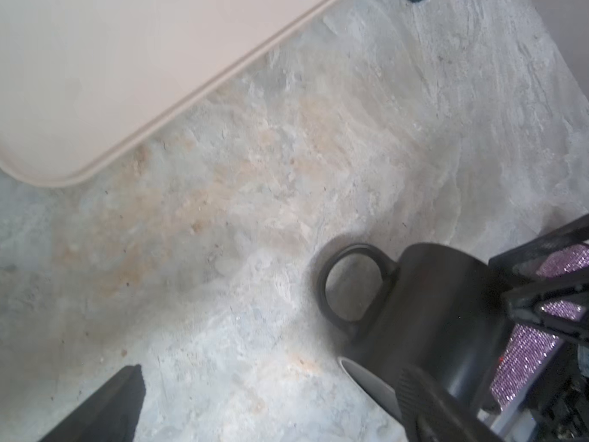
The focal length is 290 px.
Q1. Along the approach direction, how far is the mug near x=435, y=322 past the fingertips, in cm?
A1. Around 6.5cm forward.

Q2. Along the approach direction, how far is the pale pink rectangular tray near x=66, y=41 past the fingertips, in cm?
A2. Around 16.5cm forward.

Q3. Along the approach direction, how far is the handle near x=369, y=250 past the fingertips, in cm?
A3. Around 13.1cm forward.

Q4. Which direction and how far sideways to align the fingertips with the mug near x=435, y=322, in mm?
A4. My estimate is 99mm to the right.

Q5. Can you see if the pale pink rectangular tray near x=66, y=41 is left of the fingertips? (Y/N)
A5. Y

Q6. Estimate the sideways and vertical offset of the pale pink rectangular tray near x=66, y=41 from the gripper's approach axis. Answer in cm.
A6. It's 14.3cm to the left and 9.6cm up in the gripper's frame.

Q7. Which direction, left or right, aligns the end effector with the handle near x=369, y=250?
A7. Right.

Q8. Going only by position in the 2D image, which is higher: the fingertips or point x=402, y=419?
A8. In the 2D image, the fingertips appear higher than point x=402, y=419.

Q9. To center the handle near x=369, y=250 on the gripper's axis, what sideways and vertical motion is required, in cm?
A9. In the gripper's frame, pointing the fingers straight at the handle near x=369, y=250 calls for a shift of 7.7cm to the right and 4.4cm down.

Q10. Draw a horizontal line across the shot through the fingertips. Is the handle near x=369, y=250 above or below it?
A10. The handle near x=369, y=250 appears above the fingertips in the shot.

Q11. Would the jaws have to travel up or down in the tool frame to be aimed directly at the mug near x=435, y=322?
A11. In the end effector's frame, the vertical direction toward the mug near x=435, y=322 is down.

